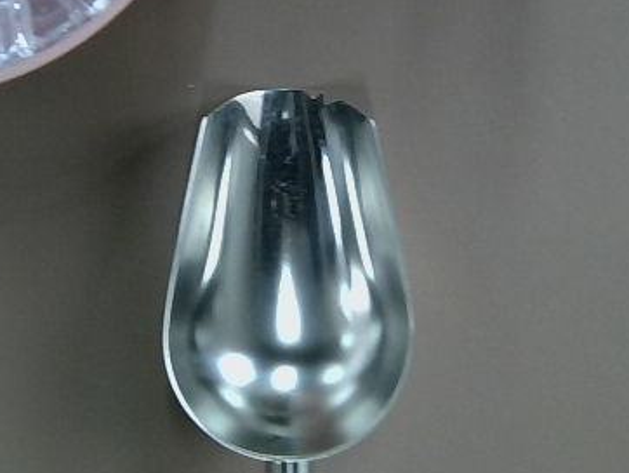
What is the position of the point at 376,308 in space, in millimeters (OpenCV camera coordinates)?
(25, 29, 324)

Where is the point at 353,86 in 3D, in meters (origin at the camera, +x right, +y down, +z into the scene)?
(0.016, -0.062, 0.331)

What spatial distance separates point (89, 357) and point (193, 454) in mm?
63

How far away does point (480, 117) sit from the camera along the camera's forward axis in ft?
1.107

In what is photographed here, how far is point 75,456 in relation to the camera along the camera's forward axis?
0.351 m

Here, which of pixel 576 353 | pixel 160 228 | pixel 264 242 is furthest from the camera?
pixel 576 353

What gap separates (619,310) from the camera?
35.8 cm

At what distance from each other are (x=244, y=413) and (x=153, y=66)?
0.471 ft

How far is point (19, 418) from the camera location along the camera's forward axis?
346 millimetres

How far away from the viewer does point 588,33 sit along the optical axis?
335 millimetres

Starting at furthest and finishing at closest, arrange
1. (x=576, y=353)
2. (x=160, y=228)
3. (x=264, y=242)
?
(x=576, y=353), (x=160, y=228), (x=264, y=242)

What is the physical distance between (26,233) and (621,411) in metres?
0.270

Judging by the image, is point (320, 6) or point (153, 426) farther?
point (153, 426)

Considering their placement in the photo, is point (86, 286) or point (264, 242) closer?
point (264, 242)

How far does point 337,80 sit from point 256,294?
0.310ft

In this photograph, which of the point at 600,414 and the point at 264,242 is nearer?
the point at 264,242

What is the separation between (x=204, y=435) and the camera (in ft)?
1.159

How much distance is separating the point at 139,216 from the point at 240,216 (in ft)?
0.160

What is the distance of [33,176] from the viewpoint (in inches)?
12.92

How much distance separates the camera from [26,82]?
322 millimetres

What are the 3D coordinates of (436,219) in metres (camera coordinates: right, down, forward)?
(0.052, -0.007, 0.344)

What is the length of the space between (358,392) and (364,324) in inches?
1.06

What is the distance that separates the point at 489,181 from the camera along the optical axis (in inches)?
13.49
